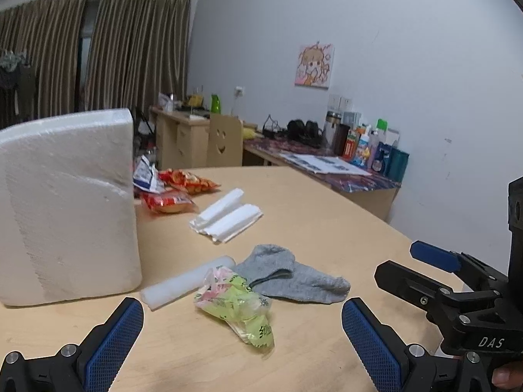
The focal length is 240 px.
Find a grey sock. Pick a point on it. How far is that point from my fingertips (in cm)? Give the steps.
Where the fingertips would meet: at (241, 291), depth ≈ 13.1 cm
Grey sock: at (291, 280), depth ≈ 25.1 cm
Ahead = object depth - fingertip depth = 25.1 - 13.1 = 12.0 cm
Right of the fingertips ≈ 5.4 cm
Down from the fingertips ≈ 2.0 cm
Straight-line distance = √(ahead² + right² + down²) = √(12.0² + 5.4² + 2.0²) = 13.3 cm
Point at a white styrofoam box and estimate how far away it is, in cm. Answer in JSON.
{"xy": [48, 209], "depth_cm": 13.3}
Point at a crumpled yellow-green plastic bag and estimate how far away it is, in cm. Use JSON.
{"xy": [240, 309], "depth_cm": 17.3}
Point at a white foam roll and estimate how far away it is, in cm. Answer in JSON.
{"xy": [186, 282], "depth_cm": 22.9}
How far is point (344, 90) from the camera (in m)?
1.054
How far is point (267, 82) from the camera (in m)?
1.567
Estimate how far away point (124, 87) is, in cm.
260.6
